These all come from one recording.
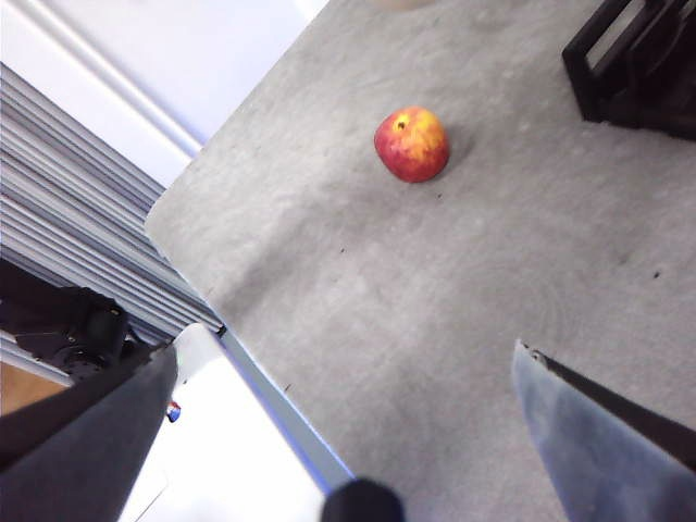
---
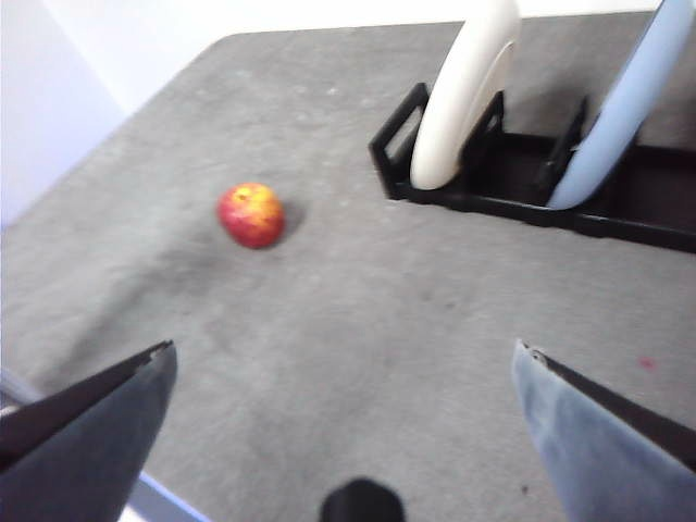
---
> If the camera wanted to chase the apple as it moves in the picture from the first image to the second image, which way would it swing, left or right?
left
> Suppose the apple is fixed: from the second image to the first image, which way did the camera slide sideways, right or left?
left
